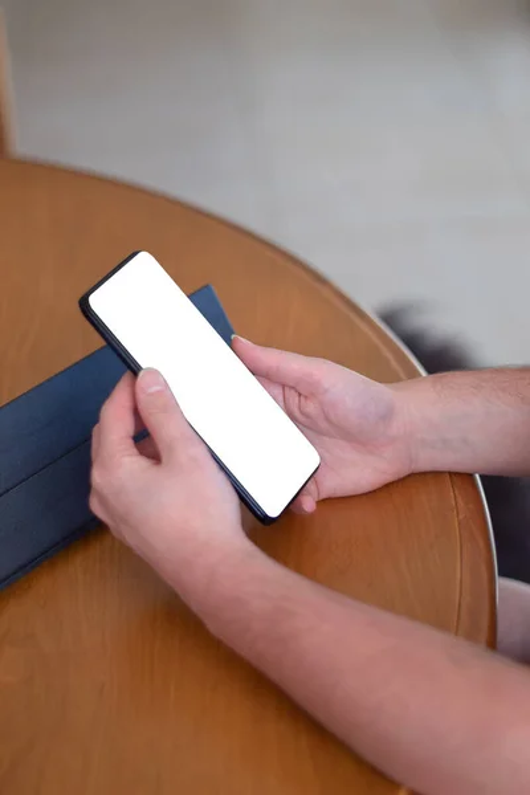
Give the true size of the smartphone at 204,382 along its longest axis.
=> around 152 millimeters
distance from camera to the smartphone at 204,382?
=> around 626 millimeters
